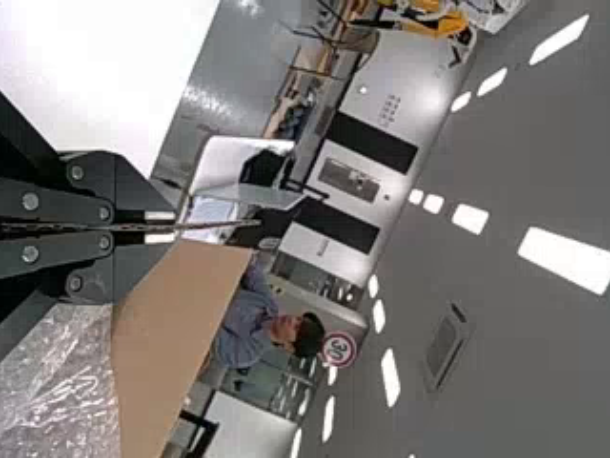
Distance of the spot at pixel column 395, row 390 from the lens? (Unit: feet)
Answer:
That's 16.7 feet.
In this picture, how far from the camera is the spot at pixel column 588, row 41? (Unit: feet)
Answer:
Roughly 12.6 feet from the viewpoint.
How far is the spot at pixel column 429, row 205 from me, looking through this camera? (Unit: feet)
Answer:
Depth: 24.2 feet.
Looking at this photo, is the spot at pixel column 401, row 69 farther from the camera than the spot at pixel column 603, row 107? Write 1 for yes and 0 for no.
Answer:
1
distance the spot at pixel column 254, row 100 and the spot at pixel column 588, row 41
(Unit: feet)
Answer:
About 11.0 feet, straight-line.
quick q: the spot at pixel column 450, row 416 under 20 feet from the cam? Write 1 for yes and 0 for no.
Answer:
1
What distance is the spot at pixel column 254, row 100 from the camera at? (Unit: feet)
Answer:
Around 12.8 feet.
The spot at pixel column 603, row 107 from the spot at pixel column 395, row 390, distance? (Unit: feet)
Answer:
~12.5 feet
